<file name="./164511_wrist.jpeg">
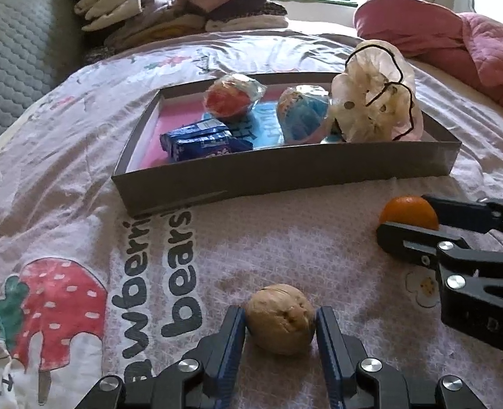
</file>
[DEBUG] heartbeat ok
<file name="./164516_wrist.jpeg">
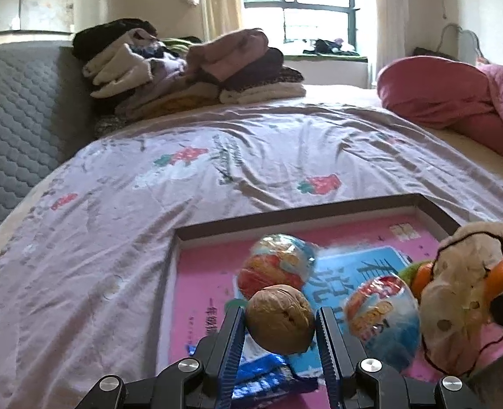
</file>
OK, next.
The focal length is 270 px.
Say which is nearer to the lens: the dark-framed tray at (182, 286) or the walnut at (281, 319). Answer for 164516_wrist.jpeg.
the walnut

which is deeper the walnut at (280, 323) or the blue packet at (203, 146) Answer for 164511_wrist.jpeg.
the blue packet

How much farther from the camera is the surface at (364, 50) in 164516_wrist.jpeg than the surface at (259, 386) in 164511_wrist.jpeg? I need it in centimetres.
257 cm

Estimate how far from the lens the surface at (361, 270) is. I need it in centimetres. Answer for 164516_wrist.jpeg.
24 cm

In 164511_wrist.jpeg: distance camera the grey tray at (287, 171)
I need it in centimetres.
19 cm

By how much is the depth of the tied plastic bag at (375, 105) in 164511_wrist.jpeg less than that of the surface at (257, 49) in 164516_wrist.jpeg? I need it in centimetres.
83 cm

